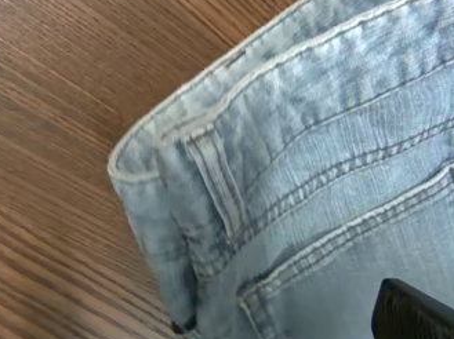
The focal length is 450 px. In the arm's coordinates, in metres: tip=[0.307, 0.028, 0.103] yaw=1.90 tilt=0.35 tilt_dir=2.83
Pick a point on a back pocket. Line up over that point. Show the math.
Back pocket: at (367, 266)
Spot straight below the gripper: (107, 176)
Error right in the image ≈ 0.130 m
Error up in the image ≈ -0.052 m
Image right, in the arm's axes = (cos(yaw), sin(yaw)) = (cos(1.90), sin(1.90)) = (-0.323, 0.946)
Image up, in the arm's axes = (-sin(yaw), cos(yaw)) = (-0.946, -0.323)
Move = error right * image right + error up * image up = 0.130 * (-0.323, 0.946) + (-0.052) * (-0.946, -0.323) = (0.007, 0.140) m
Target = tip + move = (0.307, 0.028) + (0.007, 0.140) = (0.314, 0.168) m
Distance to move = sqrt(0.007^2 + 0.140^2) = 0.140 m
Lined up before moving (within 0.02 m)? 0.140 >= 0.02, so no
